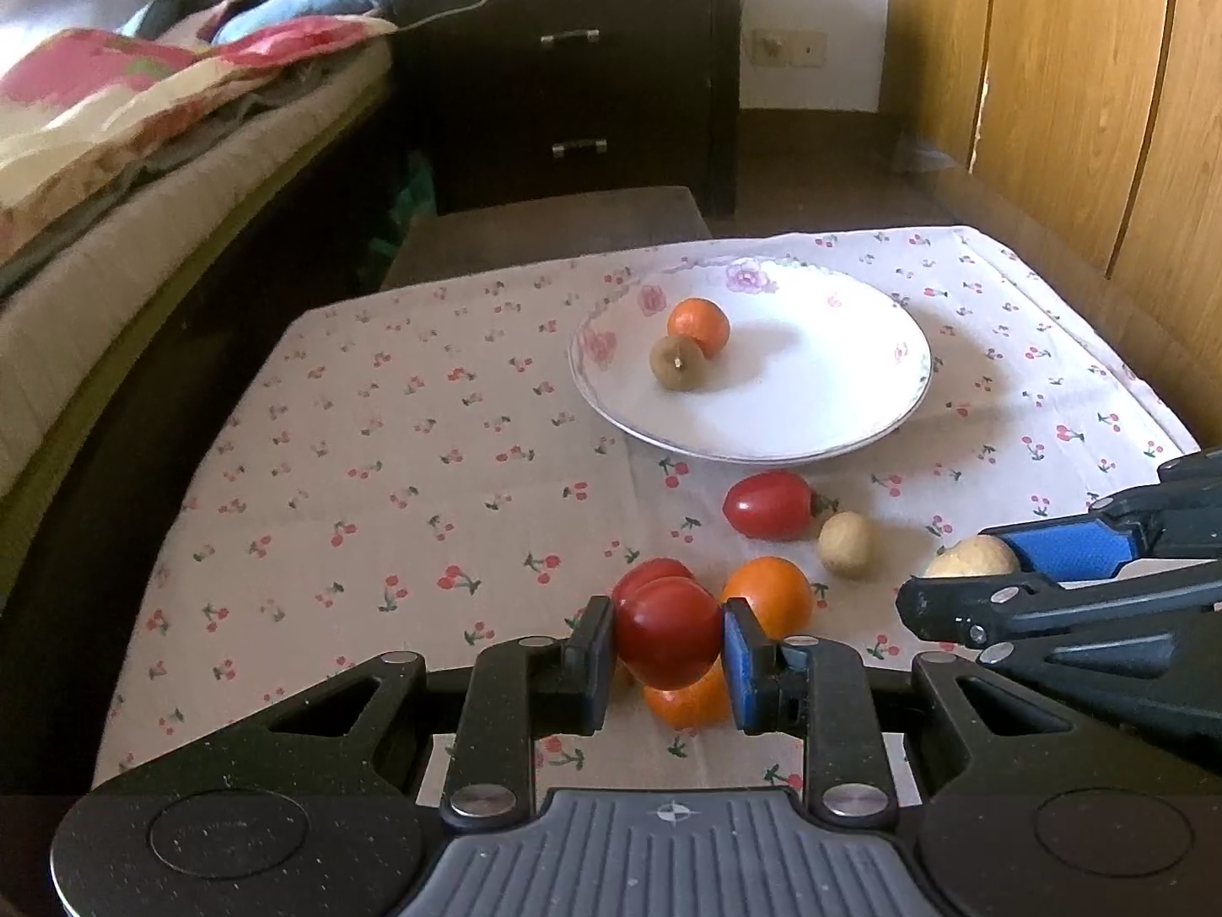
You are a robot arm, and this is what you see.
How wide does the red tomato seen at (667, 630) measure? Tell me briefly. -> That'd be about 2.6 cm.
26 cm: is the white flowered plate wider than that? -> Nope
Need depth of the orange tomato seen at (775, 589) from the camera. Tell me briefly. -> That's 21.4 cm.
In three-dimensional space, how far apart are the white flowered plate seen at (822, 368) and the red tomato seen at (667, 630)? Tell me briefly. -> About 23.7 cm, straight-line.
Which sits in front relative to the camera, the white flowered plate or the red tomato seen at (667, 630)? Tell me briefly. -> The closer one is the red tomato.
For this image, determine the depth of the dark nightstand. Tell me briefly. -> Depth: 87.8 cm.
